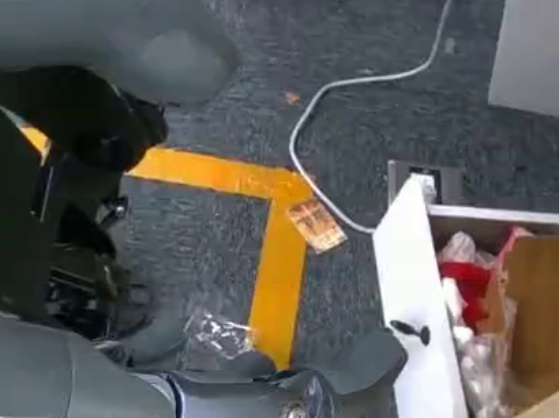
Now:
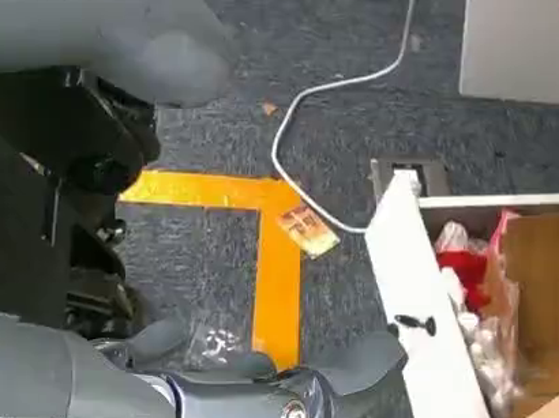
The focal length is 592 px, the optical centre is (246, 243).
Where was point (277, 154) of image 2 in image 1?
[295, 145]
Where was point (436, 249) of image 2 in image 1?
[441, 259]
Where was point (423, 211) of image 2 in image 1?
[433, 219]
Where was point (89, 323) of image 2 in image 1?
[72, 300]
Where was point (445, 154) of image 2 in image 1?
[465, 162]
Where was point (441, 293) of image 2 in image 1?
[439, 303]
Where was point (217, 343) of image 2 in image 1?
[212, 328]
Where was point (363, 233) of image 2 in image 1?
[371, 233]
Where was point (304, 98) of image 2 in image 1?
[329, 91]
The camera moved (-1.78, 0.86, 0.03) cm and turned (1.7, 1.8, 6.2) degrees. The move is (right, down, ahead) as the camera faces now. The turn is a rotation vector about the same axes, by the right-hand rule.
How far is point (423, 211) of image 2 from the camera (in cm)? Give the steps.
Same point in image 1: (433, 219)
Lens distortion: small
Corrected for the turn = (433, 219) rotated by (-1.7, -1.8, -6.2) degrees = (410, 218)
Shift in x = 410 − 423 = -13 px
Pixels from centre = 410 − 246 = 164 px
Depth = (focal length × move right − pixels from centre × move ahead) / shift = (592 × (-1.78) − 164 × 0.03) / (-13) = (-1053.76 − 4.92) / (-13) = -1058.68 / (-13) = 81.4 cm
